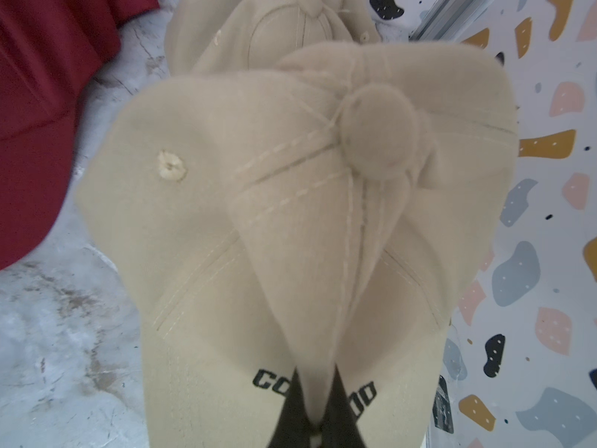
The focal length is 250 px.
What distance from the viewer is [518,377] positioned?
0.214 metres

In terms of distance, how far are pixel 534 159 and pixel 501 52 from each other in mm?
119

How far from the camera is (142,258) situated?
108 mm

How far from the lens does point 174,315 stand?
0.118m

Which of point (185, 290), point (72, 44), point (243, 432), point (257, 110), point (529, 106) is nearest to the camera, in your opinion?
point (257, 110)

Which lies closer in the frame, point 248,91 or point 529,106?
point 248,91

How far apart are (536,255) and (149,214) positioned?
0.952ft

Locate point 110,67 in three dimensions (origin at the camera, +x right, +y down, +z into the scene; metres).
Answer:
(-0.166, -0.130, 0.234)

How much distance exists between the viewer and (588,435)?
0.548 ft

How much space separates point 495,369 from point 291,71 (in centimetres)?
31.1

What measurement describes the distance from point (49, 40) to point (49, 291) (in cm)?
16.8

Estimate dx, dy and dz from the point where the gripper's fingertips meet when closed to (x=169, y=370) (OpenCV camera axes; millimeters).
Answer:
(-72, 19, 37)

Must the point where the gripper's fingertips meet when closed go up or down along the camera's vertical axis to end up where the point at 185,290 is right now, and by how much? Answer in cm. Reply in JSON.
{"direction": "up", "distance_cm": 2.4}

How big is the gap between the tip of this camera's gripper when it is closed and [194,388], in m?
0.075

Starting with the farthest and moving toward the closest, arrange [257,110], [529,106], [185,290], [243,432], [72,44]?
[529,106]
[72,44]
[243,432]
[185,290]
[257,110]

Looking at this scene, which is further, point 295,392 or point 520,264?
point 520,264

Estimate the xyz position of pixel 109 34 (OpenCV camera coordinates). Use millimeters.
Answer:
(-158, -148, 221)

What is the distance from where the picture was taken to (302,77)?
0.212 feet

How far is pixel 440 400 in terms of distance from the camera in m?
0.293

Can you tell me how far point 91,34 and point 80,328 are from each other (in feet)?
0.703

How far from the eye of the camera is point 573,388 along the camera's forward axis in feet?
0.581

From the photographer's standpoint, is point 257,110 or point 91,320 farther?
point 91,320

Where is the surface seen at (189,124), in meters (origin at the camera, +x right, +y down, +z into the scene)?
(-0.030, -0.026, 0.073)

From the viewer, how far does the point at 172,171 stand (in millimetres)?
83

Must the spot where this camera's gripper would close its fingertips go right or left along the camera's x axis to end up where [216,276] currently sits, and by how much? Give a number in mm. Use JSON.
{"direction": "left", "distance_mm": 40}

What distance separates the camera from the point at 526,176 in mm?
219

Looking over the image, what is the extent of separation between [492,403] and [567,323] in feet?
0.353
